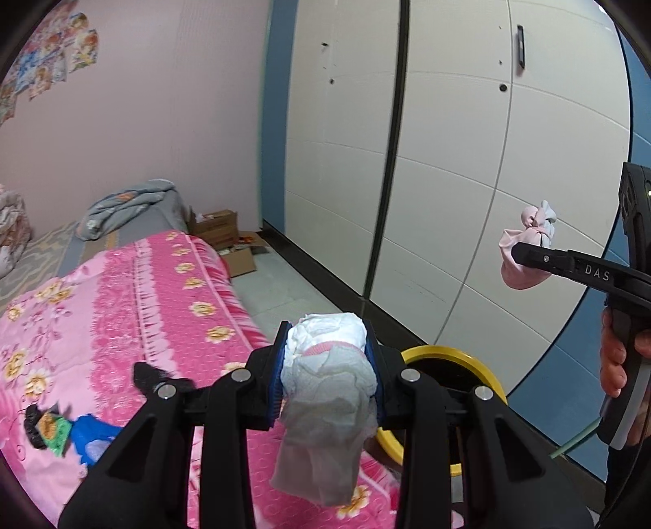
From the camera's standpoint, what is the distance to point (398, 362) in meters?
0.082

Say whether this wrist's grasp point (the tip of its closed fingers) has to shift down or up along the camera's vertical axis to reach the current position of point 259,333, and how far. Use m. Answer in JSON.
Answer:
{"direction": "down", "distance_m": 0.102}

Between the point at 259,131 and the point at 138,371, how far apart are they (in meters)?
1.667

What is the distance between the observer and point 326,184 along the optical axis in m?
1.127

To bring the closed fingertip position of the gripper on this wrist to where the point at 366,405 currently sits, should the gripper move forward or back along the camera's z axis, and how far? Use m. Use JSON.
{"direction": "back", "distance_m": 0.062}

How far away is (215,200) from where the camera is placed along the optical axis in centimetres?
158.5

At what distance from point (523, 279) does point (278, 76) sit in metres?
1.583

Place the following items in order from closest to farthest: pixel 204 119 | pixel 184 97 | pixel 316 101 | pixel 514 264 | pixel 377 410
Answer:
pixel 377 410, pixel 514 264, pixel 316 101, pixel 184 97, pixel 204 119

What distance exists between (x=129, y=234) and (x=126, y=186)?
67.5cm

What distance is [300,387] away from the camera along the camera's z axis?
0.070 meters

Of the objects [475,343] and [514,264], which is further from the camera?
[475,343]

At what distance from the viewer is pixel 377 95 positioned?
740 mm

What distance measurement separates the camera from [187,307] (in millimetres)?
440

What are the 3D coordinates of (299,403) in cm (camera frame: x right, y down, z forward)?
(-0.8, 4.2, 6.6)

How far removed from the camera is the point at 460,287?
0.719 m

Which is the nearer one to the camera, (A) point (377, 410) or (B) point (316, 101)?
(A) point (377, 410)

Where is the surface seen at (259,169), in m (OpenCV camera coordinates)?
(-0.487, -0.686, 1.671)

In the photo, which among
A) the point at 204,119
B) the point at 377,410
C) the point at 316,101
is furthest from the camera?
the point at 204,119

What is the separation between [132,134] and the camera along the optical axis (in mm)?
1009

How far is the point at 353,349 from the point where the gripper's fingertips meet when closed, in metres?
0.046

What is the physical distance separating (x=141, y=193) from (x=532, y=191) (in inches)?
62.84

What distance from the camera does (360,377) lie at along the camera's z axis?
0.241 feet

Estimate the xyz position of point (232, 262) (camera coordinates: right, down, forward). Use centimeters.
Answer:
(-58.7, -1.1, 147.6)

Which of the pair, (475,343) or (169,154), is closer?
(475,343)

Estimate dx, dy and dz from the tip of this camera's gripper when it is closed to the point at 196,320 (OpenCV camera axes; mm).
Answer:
(-244, 71, 282)

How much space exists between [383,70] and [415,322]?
955 mm

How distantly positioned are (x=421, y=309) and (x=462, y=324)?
174mm
